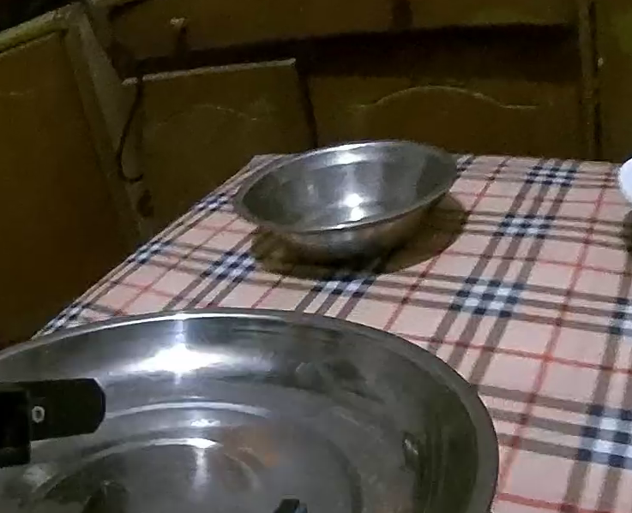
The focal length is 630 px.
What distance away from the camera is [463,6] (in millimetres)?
679

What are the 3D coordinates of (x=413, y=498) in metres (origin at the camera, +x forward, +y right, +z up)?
(0.158, 0.025, -0.063)

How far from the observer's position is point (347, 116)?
86.2 cm

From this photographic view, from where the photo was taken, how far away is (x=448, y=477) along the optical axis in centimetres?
14.9

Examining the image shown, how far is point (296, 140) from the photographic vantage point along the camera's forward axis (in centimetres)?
90.9

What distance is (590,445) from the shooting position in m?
0.273

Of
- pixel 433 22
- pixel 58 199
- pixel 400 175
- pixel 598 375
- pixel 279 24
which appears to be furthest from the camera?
pixel 58 199

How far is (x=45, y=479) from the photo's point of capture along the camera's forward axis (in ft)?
0.625

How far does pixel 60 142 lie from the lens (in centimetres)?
106.5

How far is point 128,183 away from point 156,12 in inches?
13.03

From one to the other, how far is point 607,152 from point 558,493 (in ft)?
1.783

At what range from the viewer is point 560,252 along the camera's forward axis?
1.401 feet

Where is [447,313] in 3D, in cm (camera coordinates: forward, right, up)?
(39.1, 8.1, -3.5)

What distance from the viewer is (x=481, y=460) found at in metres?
0.140

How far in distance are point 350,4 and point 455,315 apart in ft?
1.660

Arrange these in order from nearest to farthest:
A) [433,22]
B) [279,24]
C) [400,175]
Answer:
[400,175] → [433,22] → [279,24]

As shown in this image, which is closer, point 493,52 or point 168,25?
point 493,52

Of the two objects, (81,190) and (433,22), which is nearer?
(433,22)

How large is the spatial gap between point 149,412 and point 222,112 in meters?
0.790

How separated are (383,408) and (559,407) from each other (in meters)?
0.148

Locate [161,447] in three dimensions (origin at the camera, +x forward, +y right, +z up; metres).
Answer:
(0.208, -0.053, -0.063)

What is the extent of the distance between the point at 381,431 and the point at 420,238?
12.06 inches

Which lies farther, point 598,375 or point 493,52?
point 493,52
